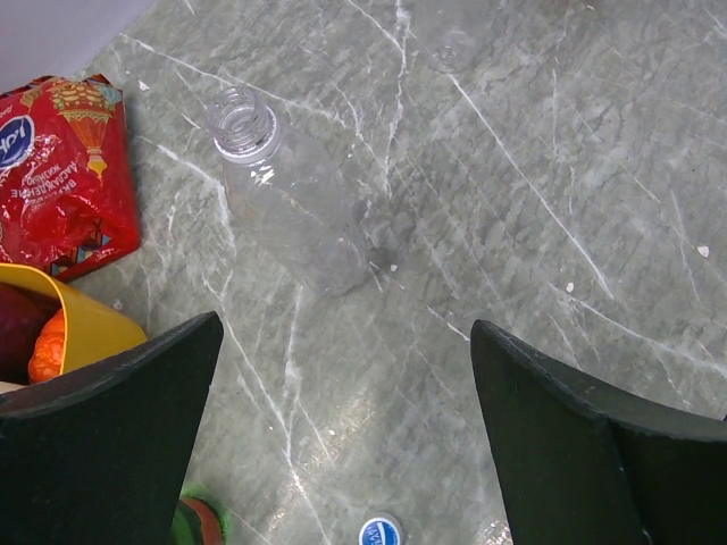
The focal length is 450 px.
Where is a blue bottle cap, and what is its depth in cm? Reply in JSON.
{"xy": [379, 522], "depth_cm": 31.0}
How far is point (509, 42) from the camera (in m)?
0.435
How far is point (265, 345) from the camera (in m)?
0.378
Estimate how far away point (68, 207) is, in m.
0.397
